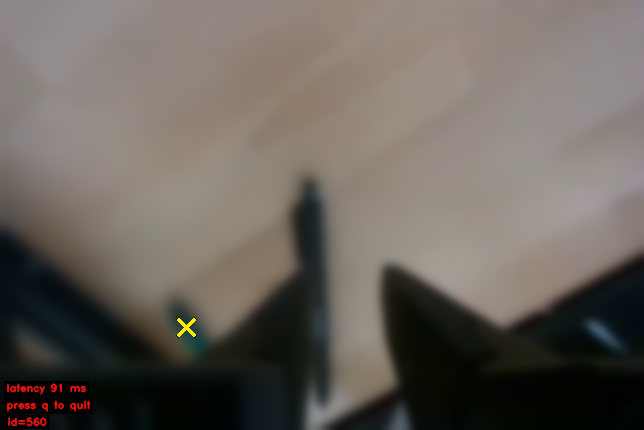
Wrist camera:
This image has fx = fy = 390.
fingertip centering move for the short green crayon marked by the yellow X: left: 7.2 cm and down: 6.2 cm
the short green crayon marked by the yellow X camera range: 19.4 cm
